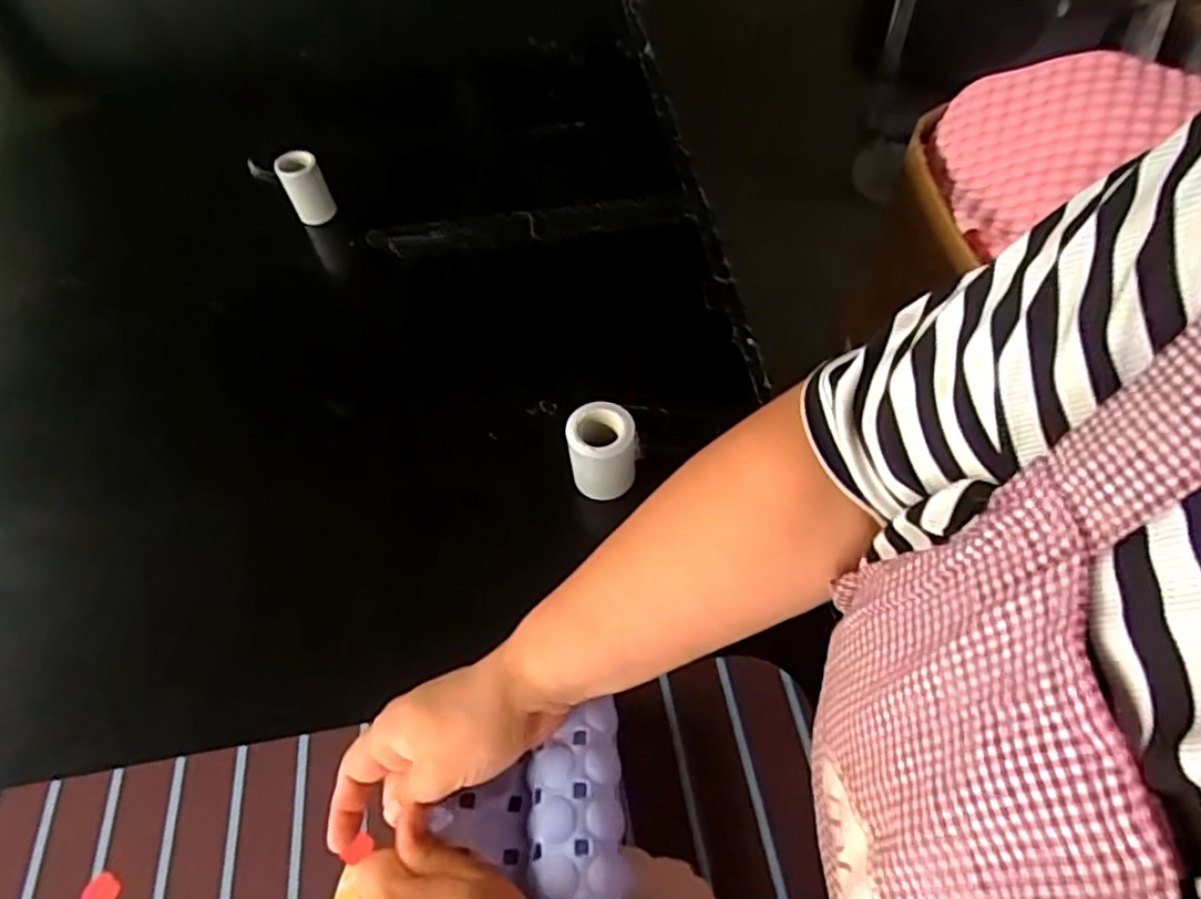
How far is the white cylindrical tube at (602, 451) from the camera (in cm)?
53.4
